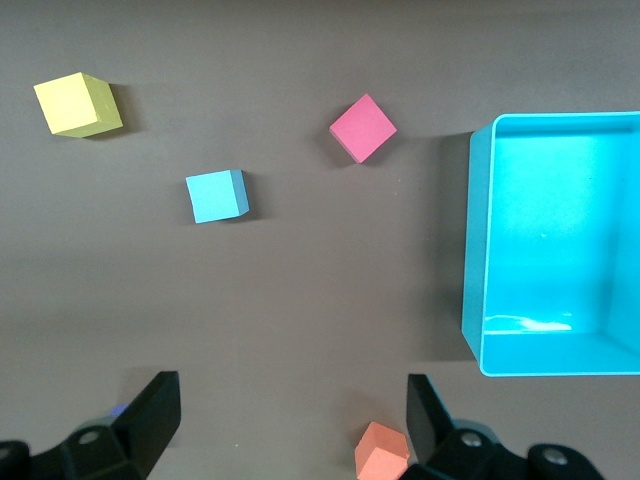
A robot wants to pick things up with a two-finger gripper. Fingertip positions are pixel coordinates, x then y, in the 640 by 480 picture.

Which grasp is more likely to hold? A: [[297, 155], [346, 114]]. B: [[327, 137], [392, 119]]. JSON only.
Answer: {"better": "B", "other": "finger_hits_object"}

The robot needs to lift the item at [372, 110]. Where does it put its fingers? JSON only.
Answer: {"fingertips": [[338, 152], [385, 108]]}

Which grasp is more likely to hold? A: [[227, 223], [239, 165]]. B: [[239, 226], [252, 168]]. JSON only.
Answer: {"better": "A", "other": "slips"}

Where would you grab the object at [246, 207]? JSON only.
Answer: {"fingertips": [[205, 224], [233, 164]]}

